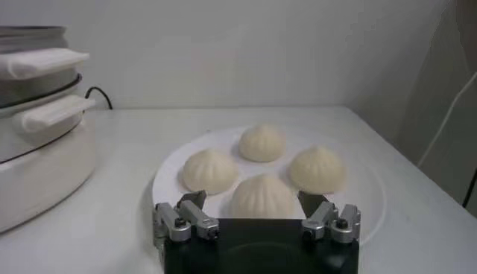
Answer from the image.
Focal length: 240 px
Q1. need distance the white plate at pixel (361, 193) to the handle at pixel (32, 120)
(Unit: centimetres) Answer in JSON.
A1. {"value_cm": 40.6}

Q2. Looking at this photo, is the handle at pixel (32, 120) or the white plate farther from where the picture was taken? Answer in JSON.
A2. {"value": "white plate"}

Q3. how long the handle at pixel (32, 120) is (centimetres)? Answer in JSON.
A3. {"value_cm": 9.8}

